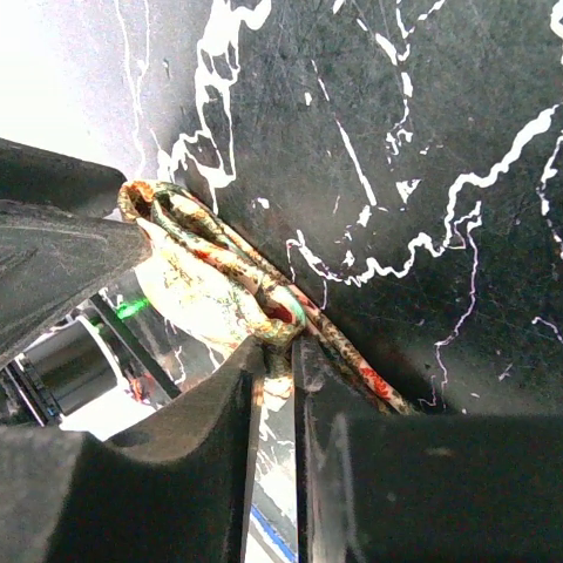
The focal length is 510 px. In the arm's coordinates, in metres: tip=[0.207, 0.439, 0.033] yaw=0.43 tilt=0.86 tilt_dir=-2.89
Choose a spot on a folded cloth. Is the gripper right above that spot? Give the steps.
Folded cloth: pixel (216, 289)
Spot straight below the gripper: (275, 346)
Gap right in the image ≈ -0.023 m
Gap up in the image ≈ 0.010 m
Image right, in the arm's axes = (cos(yaw), sin(yaw)) = (cos(0.43), sin(0.43)) = (0.909, 0.417)
Image up, in the arm's axes = (-sin(yaw), cos(yaw)) = (-0.417, 0.909)
Move = gap right × image right + gap up × image up = -0.023 × (0.909, 0.417) + 0.010 × (-0.417, 0.909) = (-0.025, -0.001) m
Goal = tip + move = (0.207, 0.439) + (-0.025, -0.001) = (0.182, 0.438) m
Distance to move = √((-0.025)² + (-0.001)²) = 0.025 m
Lined up (within 0.02 m)? 0.025 ≥ 0.02, so no
